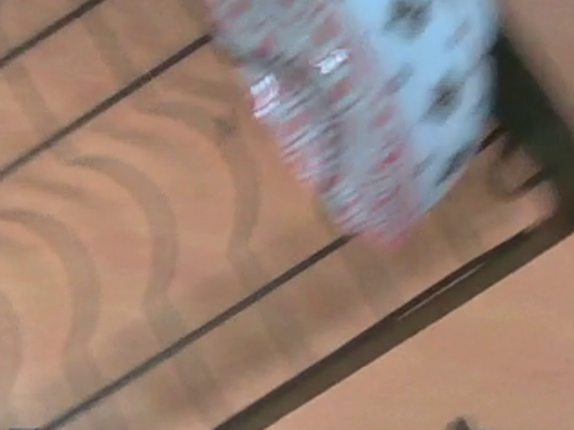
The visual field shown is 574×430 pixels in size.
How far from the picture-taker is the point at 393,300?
275 millimetres

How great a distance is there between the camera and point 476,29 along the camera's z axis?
0.182 meters

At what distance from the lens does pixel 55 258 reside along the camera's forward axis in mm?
279

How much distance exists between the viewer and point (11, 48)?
0.949 ft

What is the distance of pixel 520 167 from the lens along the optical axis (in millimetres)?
279

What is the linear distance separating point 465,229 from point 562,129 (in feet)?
0.177

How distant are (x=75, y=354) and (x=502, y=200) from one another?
17.6 cm

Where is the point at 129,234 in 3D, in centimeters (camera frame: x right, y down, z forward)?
(-6.2, 0.8, 28.0)

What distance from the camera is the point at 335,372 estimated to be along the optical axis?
273 mm

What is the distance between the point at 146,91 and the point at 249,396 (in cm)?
12.7

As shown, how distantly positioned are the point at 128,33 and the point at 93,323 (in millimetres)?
118

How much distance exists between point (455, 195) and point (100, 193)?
139 mm

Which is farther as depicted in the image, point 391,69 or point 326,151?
point 326,151

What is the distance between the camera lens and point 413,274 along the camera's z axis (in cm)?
27.6

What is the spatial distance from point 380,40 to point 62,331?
17.9 centimetres

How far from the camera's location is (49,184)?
28.3 centimetres

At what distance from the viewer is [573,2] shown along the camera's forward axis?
0.942 feet

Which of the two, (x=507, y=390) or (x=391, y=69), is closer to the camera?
(x=391, y=69)

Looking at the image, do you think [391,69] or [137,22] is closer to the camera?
[391,69]

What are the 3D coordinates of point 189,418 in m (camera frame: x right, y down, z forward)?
(-0.037, 0.078, 0.272)

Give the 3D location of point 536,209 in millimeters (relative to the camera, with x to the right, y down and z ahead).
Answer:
(95, -2, 278)
